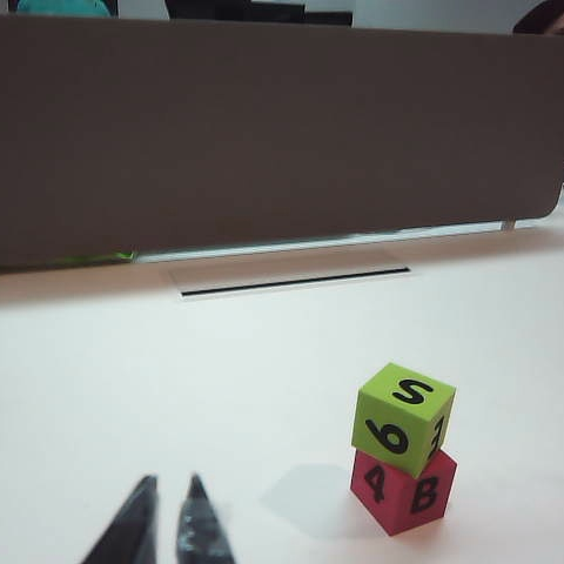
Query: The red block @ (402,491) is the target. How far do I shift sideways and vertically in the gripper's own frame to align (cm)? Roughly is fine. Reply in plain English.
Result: To center the red block @ (402,491) on the tool axis, the gripper moves 13 centimetres right and 23 centimetres down.
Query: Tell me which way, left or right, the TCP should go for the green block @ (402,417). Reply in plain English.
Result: Aligning the TCP with the green block @ (402,417) requires a shift to the right.
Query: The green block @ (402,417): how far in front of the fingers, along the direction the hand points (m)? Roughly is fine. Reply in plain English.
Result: Ignoring sideways offset, the green block @ (402,417) is ahead of the fingertips along the gripper's pointing direction by 0.21 metres.
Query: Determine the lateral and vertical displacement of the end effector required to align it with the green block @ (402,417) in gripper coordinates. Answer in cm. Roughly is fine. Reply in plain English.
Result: In the end effector's frame, pointing the fingers straight at the green block @ (402,417) calls for a shift of 13 centimetres right and 17 centimetres down.
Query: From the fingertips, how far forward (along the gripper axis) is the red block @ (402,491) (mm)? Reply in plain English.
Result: Counting only the direction the gripper points, the red block @ (402,491) is ahead of the jaw tips by 190 millimetres.
